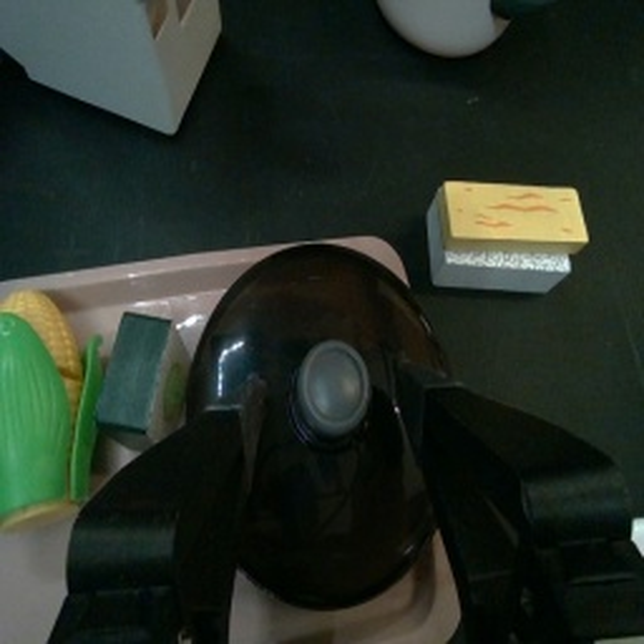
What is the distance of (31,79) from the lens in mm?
251

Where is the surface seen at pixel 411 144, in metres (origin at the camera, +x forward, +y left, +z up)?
(0.267, -0.060, 0.092)

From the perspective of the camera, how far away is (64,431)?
0.535ft

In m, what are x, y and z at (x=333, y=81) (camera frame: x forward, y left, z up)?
(0.275, -0.007, 0.128)

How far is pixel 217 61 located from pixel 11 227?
0.493ft

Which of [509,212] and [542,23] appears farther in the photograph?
[542,23]

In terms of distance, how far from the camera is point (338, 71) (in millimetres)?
278

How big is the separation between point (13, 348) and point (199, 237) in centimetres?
10.2

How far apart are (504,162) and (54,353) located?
279 mm

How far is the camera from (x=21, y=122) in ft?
0.81

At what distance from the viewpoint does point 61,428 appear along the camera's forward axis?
0.16 metres

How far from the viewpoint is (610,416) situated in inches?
8.90

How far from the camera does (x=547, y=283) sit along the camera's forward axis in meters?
0.23

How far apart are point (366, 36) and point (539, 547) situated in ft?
0.95

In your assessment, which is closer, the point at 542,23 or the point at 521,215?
the point at 521,215

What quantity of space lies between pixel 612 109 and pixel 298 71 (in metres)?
0.23

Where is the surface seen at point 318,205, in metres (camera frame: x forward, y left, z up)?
(0.248, 0.003, 0.056)

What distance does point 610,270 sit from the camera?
25.4 centimetres

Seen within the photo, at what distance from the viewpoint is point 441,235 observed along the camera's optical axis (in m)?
0.22

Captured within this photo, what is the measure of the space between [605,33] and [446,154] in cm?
17.3
